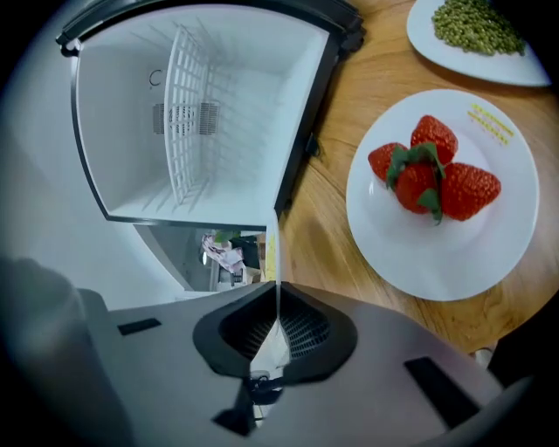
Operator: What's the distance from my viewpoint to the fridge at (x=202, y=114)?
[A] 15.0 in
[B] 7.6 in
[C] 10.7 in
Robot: [C] 10.7 in
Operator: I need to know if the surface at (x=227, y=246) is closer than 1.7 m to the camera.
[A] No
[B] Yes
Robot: [B] Yes
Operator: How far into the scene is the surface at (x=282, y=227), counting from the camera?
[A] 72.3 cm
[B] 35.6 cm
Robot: [B] 35.6 cm
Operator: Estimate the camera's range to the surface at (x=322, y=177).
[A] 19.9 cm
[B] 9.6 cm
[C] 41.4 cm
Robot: [A] 19.9 cm
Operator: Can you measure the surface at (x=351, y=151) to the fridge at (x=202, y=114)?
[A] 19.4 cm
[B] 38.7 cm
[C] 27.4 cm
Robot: [B] 38.7 cm
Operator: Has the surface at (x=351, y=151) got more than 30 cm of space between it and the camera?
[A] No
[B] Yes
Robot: [A] No
